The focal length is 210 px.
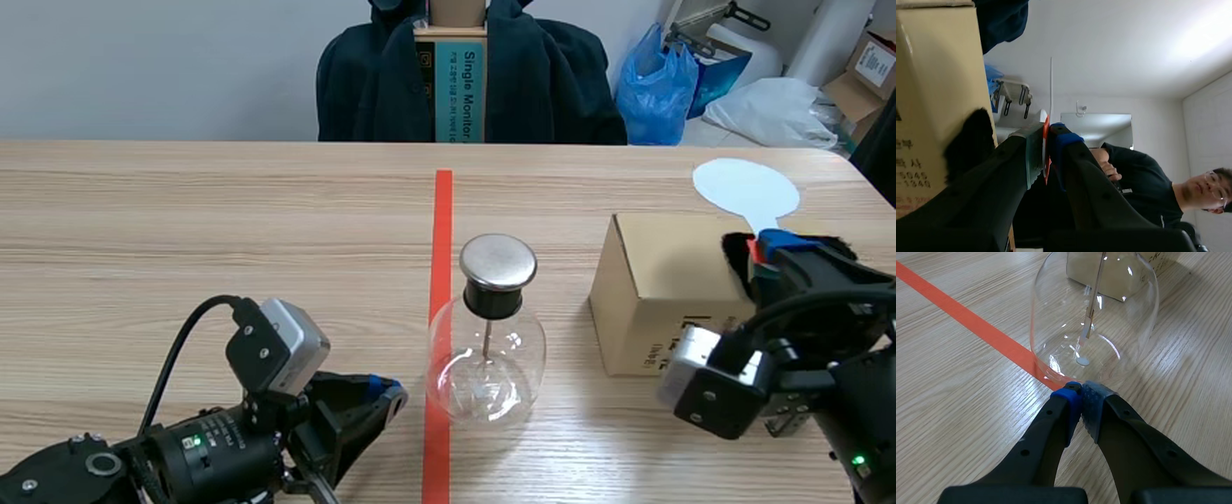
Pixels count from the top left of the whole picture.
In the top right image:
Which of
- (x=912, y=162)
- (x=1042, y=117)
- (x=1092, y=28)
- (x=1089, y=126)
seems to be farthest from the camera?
(x=1089, y=126)

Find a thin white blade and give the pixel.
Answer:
(1051, 84)

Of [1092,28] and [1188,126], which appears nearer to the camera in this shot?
[1092,28]

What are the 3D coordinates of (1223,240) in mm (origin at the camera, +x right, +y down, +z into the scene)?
(1431, 1065, 1860)

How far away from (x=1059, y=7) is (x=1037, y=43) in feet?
1.31

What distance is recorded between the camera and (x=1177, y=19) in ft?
4.04

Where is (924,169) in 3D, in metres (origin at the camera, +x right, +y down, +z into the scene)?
(-0.097, 0.030, 0.138)

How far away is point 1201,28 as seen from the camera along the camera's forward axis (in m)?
1.28

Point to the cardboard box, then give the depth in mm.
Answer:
[932,105], 122 mm

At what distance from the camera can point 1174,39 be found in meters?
1.41

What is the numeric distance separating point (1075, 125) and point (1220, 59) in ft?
5.47

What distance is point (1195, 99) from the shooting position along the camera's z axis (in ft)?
7.43

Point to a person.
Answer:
(1142,179)

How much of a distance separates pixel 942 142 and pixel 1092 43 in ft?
5.07

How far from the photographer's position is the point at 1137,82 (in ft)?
6.93

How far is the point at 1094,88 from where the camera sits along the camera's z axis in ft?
7.56

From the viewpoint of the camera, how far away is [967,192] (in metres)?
0.06

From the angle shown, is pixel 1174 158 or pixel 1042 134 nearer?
pixel 1042 134

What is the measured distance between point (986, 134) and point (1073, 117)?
2.49m

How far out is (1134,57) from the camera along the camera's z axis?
65.87 inches
